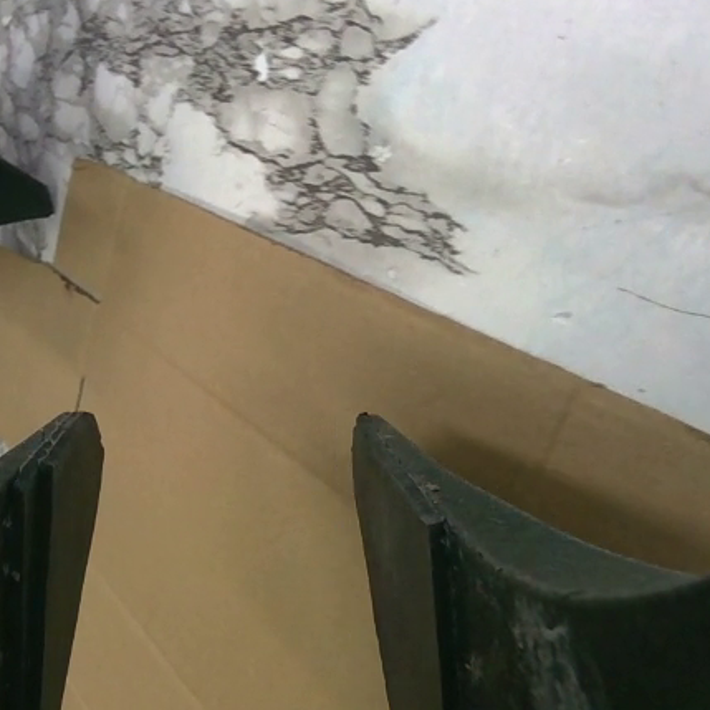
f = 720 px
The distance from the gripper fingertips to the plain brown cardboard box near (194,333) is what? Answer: 81 millimetres.
